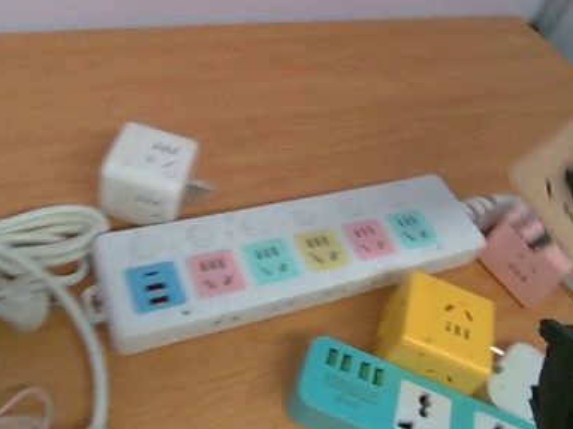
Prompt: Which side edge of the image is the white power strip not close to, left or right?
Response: Right.

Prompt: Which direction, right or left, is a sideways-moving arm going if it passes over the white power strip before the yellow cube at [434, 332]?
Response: Right.

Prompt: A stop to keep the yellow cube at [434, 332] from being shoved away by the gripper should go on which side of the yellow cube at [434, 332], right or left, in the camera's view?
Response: Right.

